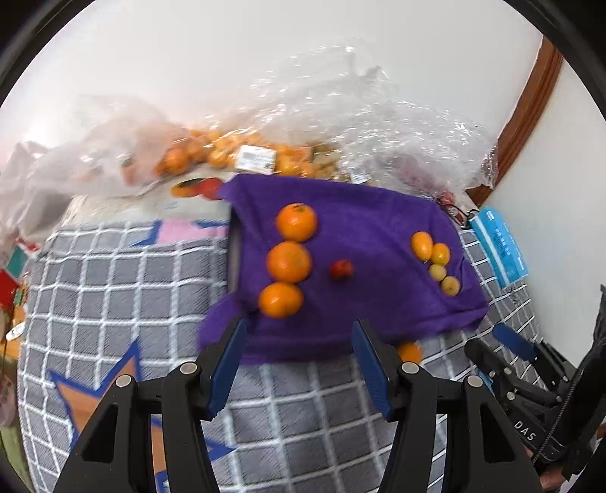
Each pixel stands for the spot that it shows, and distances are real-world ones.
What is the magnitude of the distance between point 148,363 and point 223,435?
0.088 metres

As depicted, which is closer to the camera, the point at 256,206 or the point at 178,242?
the point at 178,242

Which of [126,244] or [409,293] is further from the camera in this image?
[409,293]

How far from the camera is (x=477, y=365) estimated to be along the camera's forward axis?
0.128 m

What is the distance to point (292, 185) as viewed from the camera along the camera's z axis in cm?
28.4

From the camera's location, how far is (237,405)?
0.161 m

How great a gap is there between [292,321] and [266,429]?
101 millimetres

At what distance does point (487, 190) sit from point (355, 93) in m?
0.530

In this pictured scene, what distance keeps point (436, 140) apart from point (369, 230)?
17.3cm

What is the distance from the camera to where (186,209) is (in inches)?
10.33

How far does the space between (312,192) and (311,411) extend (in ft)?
0.823

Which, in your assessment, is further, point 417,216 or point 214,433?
point 417,216

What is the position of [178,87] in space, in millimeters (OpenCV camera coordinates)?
(-196, -283, 258)

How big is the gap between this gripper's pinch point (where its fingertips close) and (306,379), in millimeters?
89

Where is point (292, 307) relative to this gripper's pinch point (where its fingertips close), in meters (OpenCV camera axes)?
(-0.006, 0.004, 0.070)

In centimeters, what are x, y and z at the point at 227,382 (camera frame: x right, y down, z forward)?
(-2.8, 4.6, 7.8)

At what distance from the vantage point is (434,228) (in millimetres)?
326

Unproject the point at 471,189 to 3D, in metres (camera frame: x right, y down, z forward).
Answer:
(0.526, -0.225, 0.544)

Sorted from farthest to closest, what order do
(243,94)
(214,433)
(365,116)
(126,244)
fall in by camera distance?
(365,116) > (243,94) > (126,244) > (214,433)

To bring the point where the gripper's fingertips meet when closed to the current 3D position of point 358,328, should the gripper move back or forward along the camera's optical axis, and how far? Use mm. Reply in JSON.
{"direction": "back", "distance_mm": 30}

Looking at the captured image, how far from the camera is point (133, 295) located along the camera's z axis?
0.188 meters

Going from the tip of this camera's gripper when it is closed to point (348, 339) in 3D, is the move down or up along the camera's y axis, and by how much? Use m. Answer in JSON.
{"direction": "down", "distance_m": 0.028}

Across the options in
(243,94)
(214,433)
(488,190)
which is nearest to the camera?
(214,433)

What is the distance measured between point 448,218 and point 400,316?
211mm

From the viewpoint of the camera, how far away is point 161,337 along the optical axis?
175 millimetres

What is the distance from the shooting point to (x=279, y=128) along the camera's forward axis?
30.1cm

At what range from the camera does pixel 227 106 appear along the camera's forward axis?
0.278 metres
